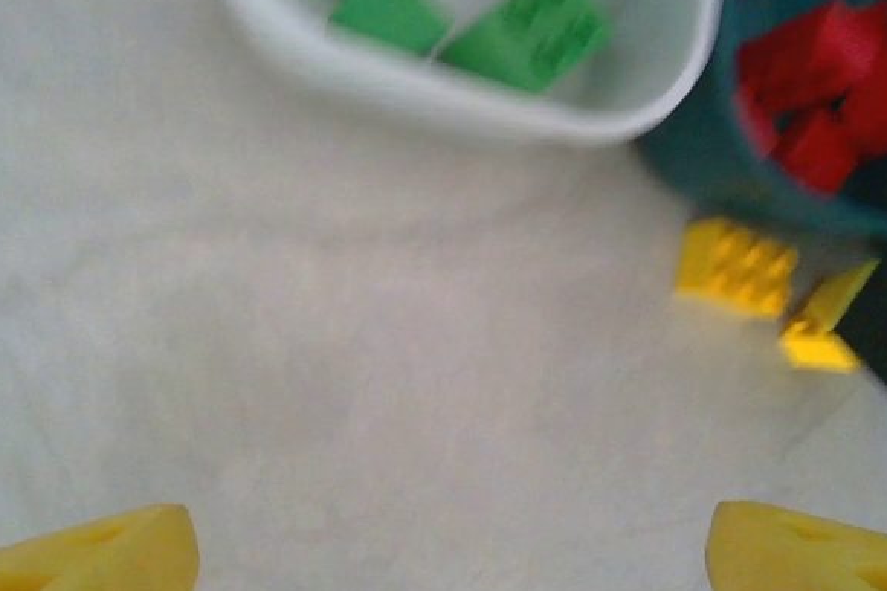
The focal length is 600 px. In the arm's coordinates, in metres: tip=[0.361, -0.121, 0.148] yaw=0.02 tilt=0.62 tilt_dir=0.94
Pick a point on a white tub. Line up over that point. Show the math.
White tub: pixel (470, 101)
Where the gripper would land: (302, 416)
Gap right in the picture ≈ 0.035 m
Gap up in the picture ≈ 0.093 m
Picture right, in the arm's axes = (cos(yaw), sin(yaw)) = (cos(0.02), sin(0.02)) = (1.000, 0.020)
Picture up, in the arm's axes = (-sin(yaw), cos(yaw)) = (-0.020, 1.000)
Move = gap right × picture right + gap up × picture up = 0.035 × (1.000, 0.020) + 0.093 × (-0.020, 1.000) = (0.033, 0.094) m
New position = tip + move = (0.361, -0.121) + (0.033, 0.094) = (0.394, -0.027) m
Length of the move = √(0.033² + 0.094²) = 0.100 m
Lined up before the move (within 0.02 m)? 0.100 ≥ 0.02, so no
